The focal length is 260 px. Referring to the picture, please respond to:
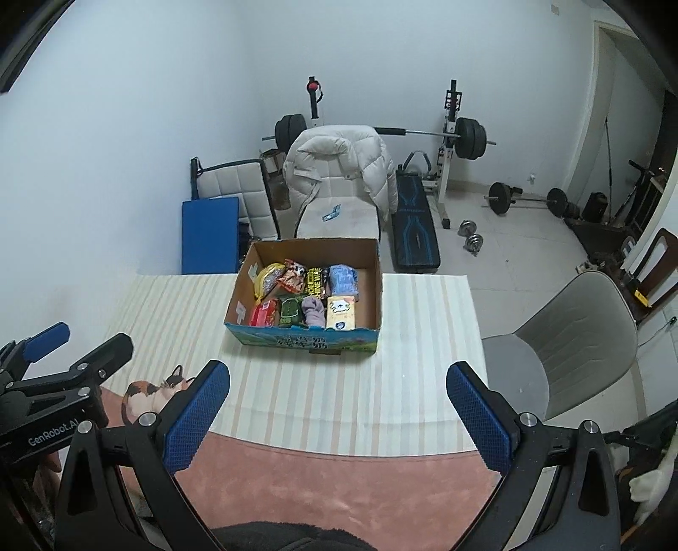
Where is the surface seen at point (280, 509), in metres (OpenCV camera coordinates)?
(-0.117, 0.458, 0.386)

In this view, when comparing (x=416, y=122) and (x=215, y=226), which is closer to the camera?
(x=215, y=226)

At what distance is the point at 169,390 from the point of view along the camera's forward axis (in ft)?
1.836

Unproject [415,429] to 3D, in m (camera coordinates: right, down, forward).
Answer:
(0.165, 0.300, 0.477)

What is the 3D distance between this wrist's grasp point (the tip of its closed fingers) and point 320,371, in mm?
479

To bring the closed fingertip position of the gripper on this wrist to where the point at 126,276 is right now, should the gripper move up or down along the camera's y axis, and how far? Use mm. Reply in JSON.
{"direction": "up", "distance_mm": 80}

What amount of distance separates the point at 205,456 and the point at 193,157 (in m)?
1.330

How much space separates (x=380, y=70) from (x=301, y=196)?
122.2 centimetres

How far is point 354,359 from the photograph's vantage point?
593 millimetres

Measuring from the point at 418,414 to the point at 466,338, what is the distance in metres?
0.229

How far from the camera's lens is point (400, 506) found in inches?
14.76

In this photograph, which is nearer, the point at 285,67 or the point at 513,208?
the point at 285,67

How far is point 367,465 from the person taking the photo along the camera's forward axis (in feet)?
1.448

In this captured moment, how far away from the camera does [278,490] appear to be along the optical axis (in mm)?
414

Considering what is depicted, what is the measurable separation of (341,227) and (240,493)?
4.041 feet

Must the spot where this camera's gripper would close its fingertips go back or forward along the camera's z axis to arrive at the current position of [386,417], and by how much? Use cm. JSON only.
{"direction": "forward", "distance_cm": 37.2}

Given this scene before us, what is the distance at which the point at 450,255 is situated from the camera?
1.739 meters

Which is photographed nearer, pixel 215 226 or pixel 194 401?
pixel 194 401

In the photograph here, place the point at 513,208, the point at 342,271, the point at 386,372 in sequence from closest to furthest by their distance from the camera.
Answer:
1. the point at 386,372
2. the point at 342,271
3. the point at 513,208

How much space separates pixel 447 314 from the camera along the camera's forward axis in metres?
0.638

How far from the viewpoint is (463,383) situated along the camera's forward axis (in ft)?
0.302

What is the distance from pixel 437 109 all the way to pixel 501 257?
4.261 feet

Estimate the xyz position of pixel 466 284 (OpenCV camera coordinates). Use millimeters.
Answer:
(373, -9, 687)

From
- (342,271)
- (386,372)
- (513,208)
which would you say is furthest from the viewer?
(513,208)

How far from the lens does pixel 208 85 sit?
1.023 m

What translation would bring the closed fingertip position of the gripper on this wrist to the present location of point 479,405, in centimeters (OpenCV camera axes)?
(5.1, 0.7, -5.1)

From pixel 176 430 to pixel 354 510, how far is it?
0.516 m
